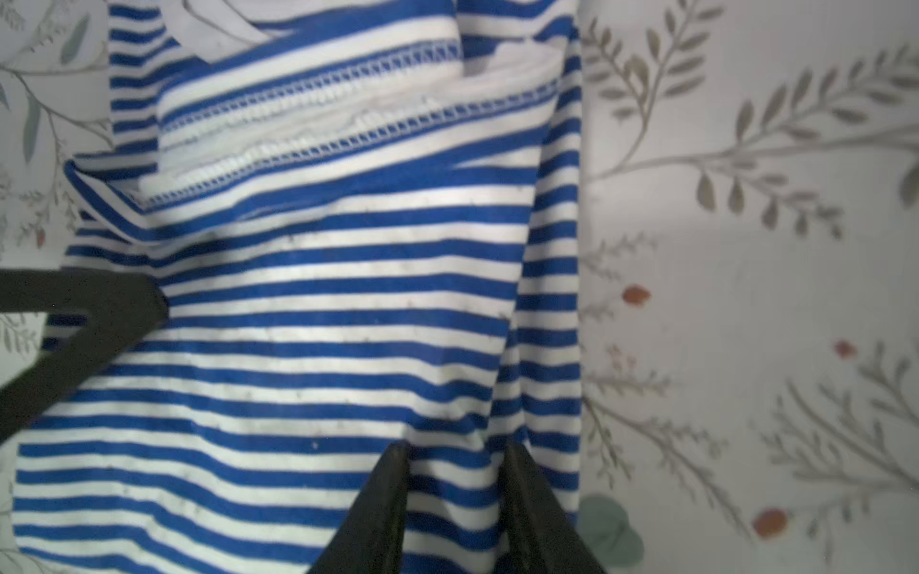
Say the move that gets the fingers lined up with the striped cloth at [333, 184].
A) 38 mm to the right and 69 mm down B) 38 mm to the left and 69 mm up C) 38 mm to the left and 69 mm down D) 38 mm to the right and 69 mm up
B) 38 mm to the left and 69 mm up

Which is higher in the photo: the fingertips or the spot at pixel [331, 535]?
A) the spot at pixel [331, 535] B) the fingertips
B) the fingertips

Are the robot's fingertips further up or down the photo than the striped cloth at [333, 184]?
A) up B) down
B) down

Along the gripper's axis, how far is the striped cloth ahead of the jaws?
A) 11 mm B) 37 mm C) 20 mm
B) 37 mm

